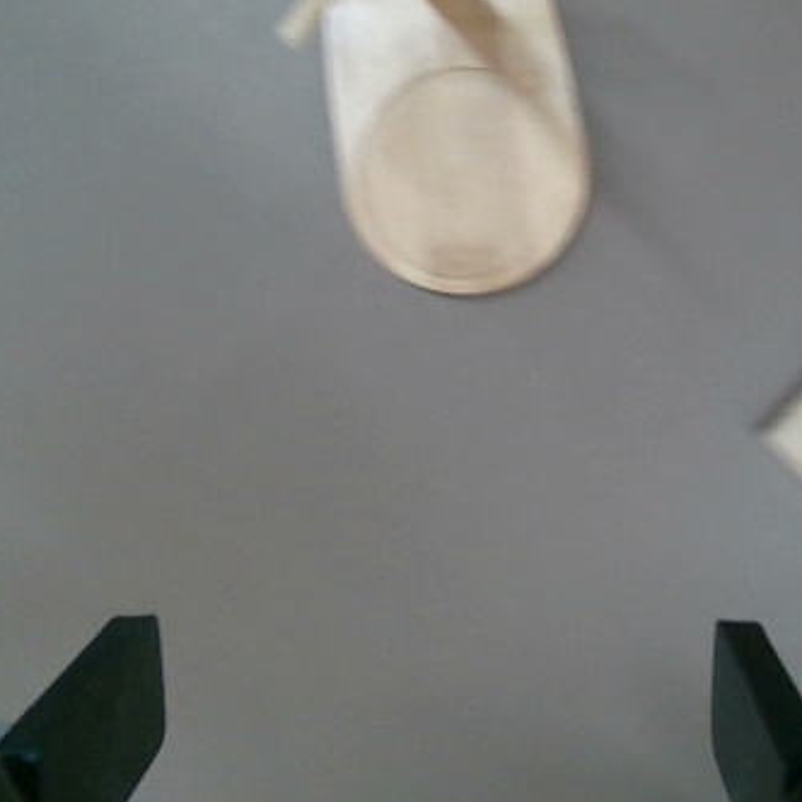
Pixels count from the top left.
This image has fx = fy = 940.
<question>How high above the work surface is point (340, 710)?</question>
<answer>0.0 centimetres.</answer>
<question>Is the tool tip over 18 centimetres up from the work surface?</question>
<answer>Yes.</answer>
